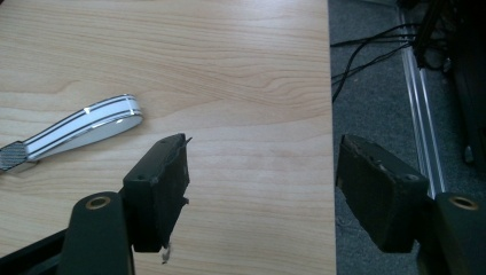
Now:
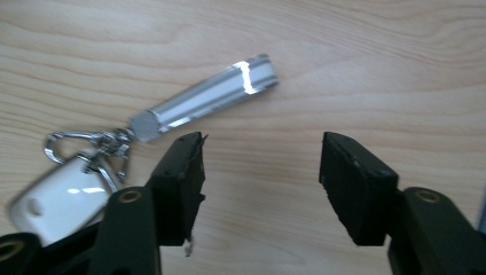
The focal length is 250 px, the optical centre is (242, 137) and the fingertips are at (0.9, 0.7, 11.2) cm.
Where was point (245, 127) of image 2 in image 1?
[117, 158]
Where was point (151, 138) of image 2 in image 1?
[20, 168]
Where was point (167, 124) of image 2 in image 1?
[38, 152]
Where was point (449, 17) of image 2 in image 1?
[275, 76]
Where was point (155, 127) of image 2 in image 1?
[24, 157]
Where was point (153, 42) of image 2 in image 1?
[44, 93]
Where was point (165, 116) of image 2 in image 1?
[36, 145]
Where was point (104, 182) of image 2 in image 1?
out of view
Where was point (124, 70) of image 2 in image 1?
[10, 114]
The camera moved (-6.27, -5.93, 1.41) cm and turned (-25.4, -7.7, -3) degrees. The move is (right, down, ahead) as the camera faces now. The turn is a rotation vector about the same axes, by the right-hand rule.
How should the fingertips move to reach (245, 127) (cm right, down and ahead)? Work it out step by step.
In image 1: (117, 158)
Lens distortion: small
Corrected for the turn = (117, 158) rotated by (25.4, 7.7, 3) degrees = (152, 39)
Disparity in x = 152 - 245 = -93 px
Pixels from centre = 152 - 242 = -90 px
Depth = (focal length × move right - pixels from centre × move ahead) / disparity = (250 × (-6.27) - (-90) × 1.41) / (-93) = (-1567.5 - (-126.9)) / (-93) = -1440.6 / (-93) = 15.5 cm
Right of the camera = (x - centre x) × depth / focal length = (245 - 242) × 15.5 / 250 = 0.2 cm
Down from the camera = (y - centre y) × depth / focal length = (127 - 137) × 15.5 / 250 = -0.6 cm
Offset = (right, down, depth) - fingertips = (0.2, -0.6, 15.5) - (0.9, 0.7, 11.2) = (-0.7, -1.3, 4.3) cm
Between the fingers? no
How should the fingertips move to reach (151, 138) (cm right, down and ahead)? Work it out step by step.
In image 1: (20, 168)
Lens distortion: small
Corrected for the turn = (20, 168) rotated by (25.4, 7.7, 3) degrees = (66, 46)
Disparity in y = 46 - 138 = -92 px
Pixels from centre = 46 - 137 = -91 px
Depth = (focal length × move down - pixels from centre × move ahead) / disparity = (250 × (-5.93) - (-91) × 1.41) / (-92) = (-1482.5 - (-128.31)) / (-92) = -1354.19 / (-92) = 14.7 cm
Right of the camera = (x - centre x) × depth / focal length = (151 - 242) × 14.7 / 250 = -5.4 cm
Down from the camera = (y - centre y) × depth / focal length = (138 - 137) × 14.7 / 250 = 0.1 cm
Offset = (right, down, depth) - fingertips = (-5.4, 0.1, 14.7) - (0.9, 0.7, 11.2) = (-6.3, -0.6, 3.5) cm
Between the fingers? no
